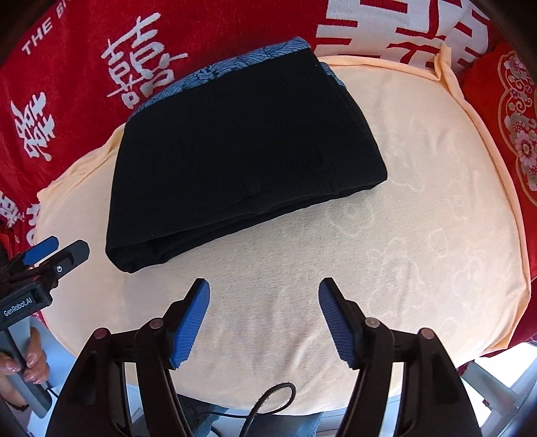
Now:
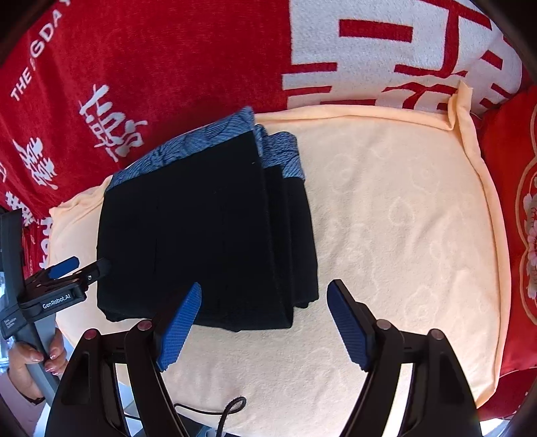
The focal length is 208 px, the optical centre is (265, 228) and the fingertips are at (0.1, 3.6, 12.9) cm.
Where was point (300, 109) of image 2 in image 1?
[324, 57]
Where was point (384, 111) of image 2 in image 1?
[388, 63]
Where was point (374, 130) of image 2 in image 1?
[384, 74]
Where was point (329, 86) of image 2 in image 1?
[350, 39]
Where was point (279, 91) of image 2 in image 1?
[313, 38]
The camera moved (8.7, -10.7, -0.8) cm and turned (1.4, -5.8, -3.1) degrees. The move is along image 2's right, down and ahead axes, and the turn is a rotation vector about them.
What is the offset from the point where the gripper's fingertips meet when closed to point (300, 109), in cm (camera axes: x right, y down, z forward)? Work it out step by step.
In image 1: (324, 57)
Lens distortion: too large to triangulate
Depth ≈ 22.3 cm
Right of the camera ≈ 4.3 cm
Down from the camera ≈ -14.8 cm
Offset = (right, down, depth) - fingertips = (4.3, -14.8, 22.3) - (0.1, 3.6, 12.9) = (4.2, -18.4, 9.4) cm
Between the fingers? no
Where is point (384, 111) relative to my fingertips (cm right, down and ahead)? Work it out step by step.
In image 1: (388, 63)
Lens distortion: too large to triangulate
Depth ≈ 19.3 cm
Right of the camera ≈ 14.5 cm
Down from the camera ≈ -14.4 cm
Offset = (right, down, depth) - fingertips = (14.5, -14.4, 19.3) - (0.1, 3.6, 12.9) = (14.4, -18.0, 6.4) cm
Between the fingers? no
